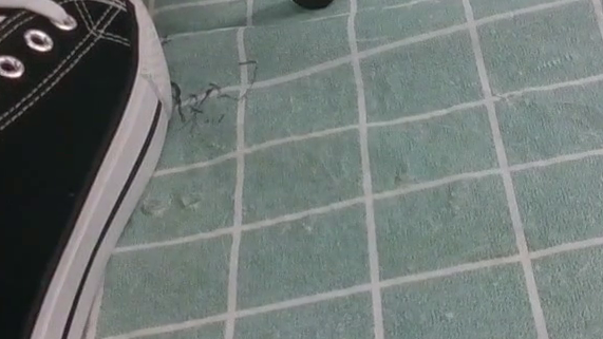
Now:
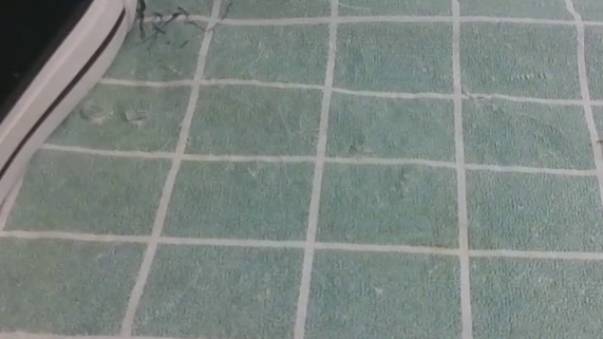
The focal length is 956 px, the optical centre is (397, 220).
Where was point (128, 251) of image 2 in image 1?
[209, 333]
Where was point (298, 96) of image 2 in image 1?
[336, 141]
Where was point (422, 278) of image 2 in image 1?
[489, 292]
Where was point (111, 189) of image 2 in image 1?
[182, 276]
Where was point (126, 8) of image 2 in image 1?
[161, 99]
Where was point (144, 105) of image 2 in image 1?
[196, 187]
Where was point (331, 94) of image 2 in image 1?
[367, 130]
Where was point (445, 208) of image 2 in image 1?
[498, 216]
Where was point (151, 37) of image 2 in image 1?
[191, 119]
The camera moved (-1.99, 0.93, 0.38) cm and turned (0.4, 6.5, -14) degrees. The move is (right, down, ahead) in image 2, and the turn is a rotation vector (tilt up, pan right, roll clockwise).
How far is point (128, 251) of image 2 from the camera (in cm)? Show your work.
Same point in image 1: (209, 333)
Lens distortion: small
With the camera's turn undone = (209, 333) rotated by (-0.4, -6.5, 14) degrees = (71, 279)
Shift in x = 71 - 128 = -57 px
Pixels from centre = 71 - 397 = -326 px
Depth = (focal length * move right - pixels from centre * move ahead) / shift = (956 * (-1.99) - (-326) * 0.38) / (-57) = (-1902.44 - (-123.88)) / (-57) = -1778.56 / (-57) = 31.2 cm
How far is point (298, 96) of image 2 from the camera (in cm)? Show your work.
Same point in image 1: (336, 141)
Lens distortion: small
With the camera's turn undone = (336, 141) rotated by (-0.4, -6.5, 14) degrees = (248, 121)
Shift in x = 248 - 298 = -50 px
Pixels from centre = 248 - 397 = -149 px
Depth = (focal length * move right - pixels from centre * move ahead) / shift = (956 * (-1.99) - (-149) * 0.38) / (-50) = (-1902.44 - (-56.62)) / (-50) = -1845.82 / (-50) = 36.9 cm
